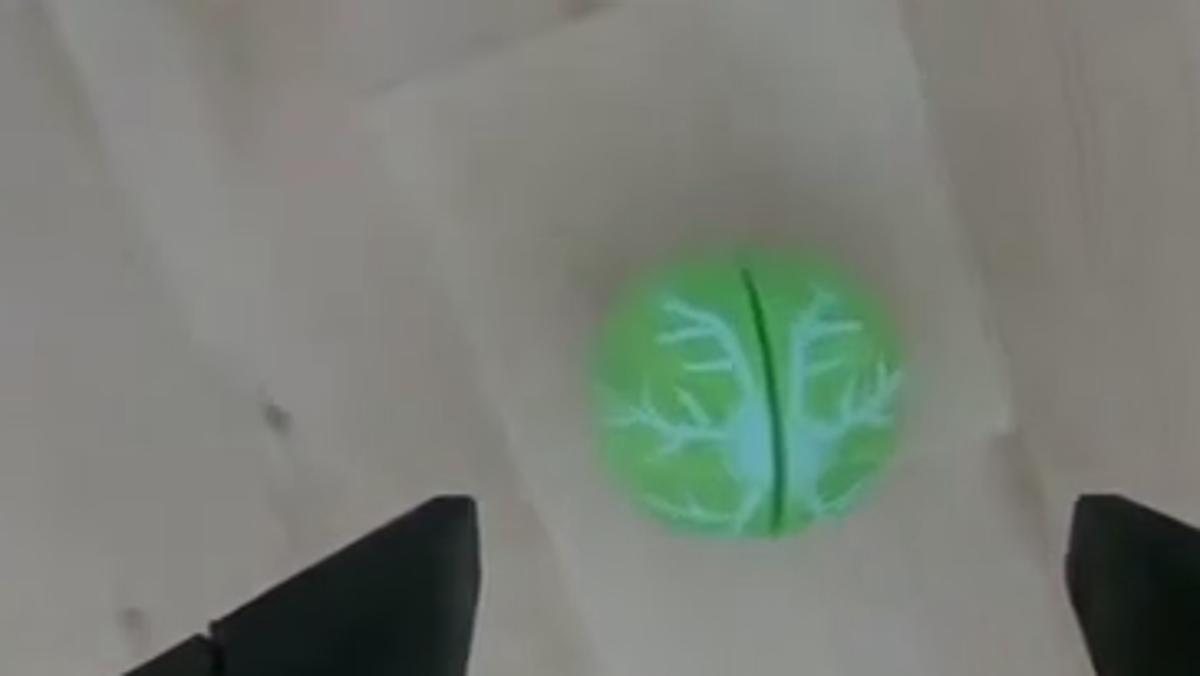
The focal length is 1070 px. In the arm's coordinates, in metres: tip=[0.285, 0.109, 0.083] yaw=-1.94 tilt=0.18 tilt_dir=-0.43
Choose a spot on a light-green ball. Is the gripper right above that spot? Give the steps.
Light-green ball: at (750, 397)
Going straight down, the gripper lands at: (753, 435)
Error right in the picture ≈ 0.000 m
Error up in the picture ≈ 0.006 m
Picture right, in the arm's axes = (cos(yaw), sin(yaw)) = (cos(-1.94), sin(-1.94)) = (-0.361, -0.933)
Picture up, in the arm's axes = (-sin(yaw), cos(yaw)) = (0.933, -0.361)
Move = error right · picture right + error up · picture up = 0.000 · (-0.361, -0.933) + 0.006 · (0.933, -0.361) = (0.006, -0.002) m
Goal = tip + move = (0.285, 0.109) + (0.006, -0.002) = (0.291, 0.107) m
Length of the move = √(0.006² + (-0.002)²) = 0.006 m
Lined up (within 0.02 m)? 0.006 < 0.02, so yes
